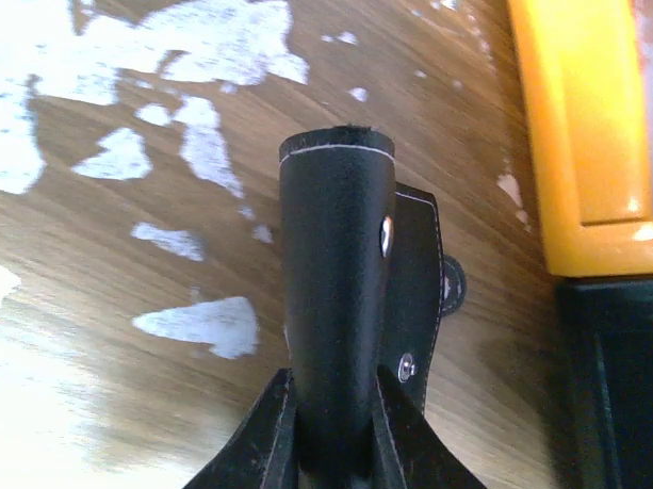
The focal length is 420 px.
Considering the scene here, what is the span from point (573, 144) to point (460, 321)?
6.8 cm

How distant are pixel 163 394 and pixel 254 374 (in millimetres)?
26

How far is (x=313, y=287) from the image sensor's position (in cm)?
6.9

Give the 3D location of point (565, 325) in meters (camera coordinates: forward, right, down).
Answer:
(0.129, 0.075, 0.025)

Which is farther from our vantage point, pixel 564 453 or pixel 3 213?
pixel 564 453

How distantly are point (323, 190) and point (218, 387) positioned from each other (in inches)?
3.16

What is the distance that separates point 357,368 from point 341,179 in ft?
0.104

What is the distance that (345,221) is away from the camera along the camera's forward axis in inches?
2.65

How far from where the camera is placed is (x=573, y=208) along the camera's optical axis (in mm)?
120

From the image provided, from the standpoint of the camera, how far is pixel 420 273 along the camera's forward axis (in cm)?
13.0

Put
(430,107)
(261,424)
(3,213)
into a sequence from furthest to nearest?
(430,107), (3,213), (261,424)

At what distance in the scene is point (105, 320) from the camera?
112 mm

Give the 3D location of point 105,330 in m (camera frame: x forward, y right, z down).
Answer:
(0.112, -0.059, 0.023)

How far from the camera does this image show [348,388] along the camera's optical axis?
2.77 inches

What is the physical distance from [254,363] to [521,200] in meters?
0.114

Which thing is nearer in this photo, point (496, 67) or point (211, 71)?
point (211, 71)

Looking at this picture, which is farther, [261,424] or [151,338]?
[151,338]

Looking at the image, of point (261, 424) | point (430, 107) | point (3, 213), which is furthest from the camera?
point (430, 107)

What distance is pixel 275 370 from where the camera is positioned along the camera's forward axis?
0.127 m

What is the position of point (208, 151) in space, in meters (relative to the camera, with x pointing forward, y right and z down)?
(0.120, -0.034, -0.027)

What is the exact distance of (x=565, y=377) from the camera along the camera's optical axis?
165 millimetres

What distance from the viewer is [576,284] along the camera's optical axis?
0.405 ft
